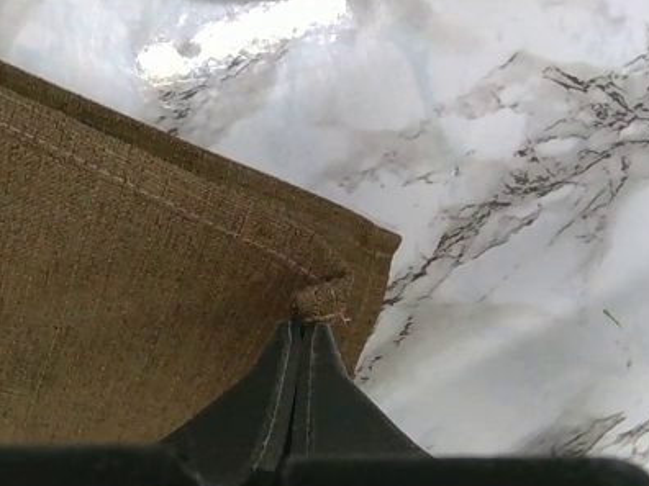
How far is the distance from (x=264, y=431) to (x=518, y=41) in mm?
184

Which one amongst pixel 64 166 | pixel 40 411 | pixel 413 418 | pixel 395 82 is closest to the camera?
pixel 64 166

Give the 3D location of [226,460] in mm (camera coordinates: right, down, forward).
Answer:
(-11, 24, 72)

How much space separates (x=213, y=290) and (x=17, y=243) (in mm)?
51

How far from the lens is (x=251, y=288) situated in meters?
0.177

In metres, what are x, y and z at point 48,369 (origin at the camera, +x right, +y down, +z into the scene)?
(-0.076, 0.035, 0.176)

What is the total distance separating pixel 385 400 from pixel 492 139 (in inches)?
4.00

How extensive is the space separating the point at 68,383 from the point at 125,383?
0.015m

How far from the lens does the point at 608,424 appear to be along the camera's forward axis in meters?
0.276

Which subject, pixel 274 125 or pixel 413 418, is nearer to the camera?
pixel 274 125

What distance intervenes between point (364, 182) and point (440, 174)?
2.8cm

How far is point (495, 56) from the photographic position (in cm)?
22.1

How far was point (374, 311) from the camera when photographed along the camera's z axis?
22.3 centimetres

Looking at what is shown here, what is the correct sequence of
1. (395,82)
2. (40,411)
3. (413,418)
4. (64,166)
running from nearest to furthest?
(64,166)
(40,411)
(395,82)
(413,418)

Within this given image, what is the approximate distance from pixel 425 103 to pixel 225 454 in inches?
6.46

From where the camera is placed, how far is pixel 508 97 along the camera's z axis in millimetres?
226

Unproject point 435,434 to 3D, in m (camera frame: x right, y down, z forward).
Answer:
(0.043, 0.074, 0.246)

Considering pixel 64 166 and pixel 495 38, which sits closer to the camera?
pixel 64 166

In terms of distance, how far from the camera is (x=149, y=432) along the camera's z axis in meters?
0.190

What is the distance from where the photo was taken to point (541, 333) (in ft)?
0.828

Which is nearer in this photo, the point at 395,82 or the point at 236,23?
the point at 236,23

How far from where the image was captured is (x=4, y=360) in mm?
173

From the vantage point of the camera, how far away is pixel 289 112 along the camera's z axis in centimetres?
20.1
